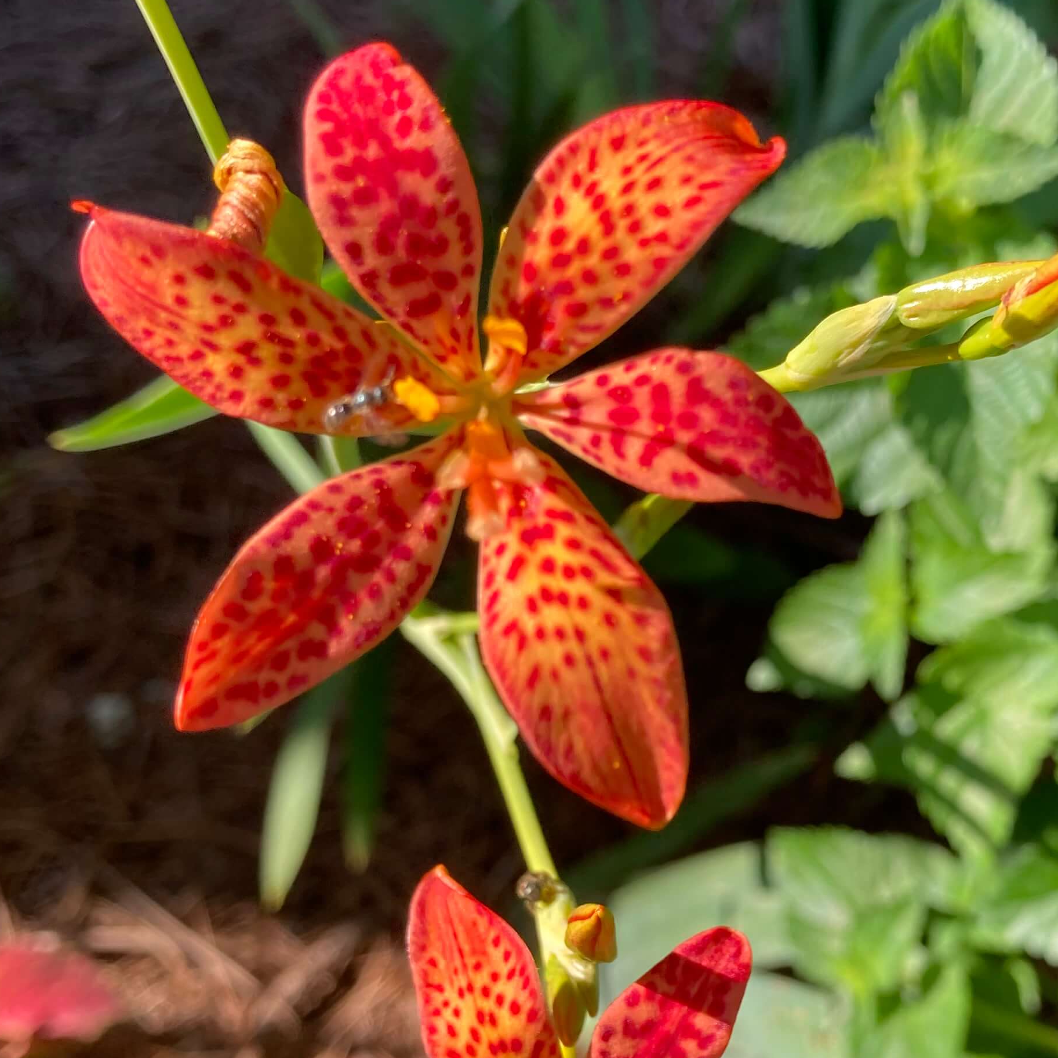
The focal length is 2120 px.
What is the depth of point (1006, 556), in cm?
22.2
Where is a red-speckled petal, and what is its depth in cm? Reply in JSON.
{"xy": [586, 655], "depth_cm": 13.8}
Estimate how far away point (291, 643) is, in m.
0.14
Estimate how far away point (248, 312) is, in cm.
13.7
